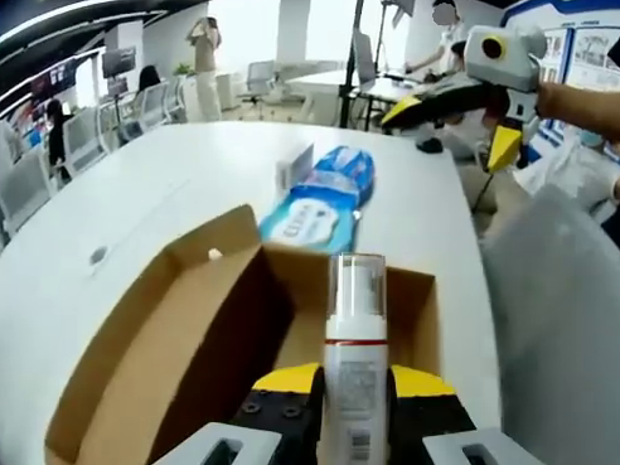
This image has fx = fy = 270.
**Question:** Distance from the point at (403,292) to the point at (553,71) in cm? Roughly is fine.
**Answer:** 264 cm

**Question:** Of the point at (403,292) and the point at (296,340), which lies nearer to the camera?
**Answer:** the point at (403,292)

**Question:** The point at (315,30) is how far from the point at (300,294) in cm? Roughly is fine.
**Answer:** 463 cm

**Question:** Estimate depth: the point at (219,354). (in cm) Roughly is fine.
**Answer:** 18 cm

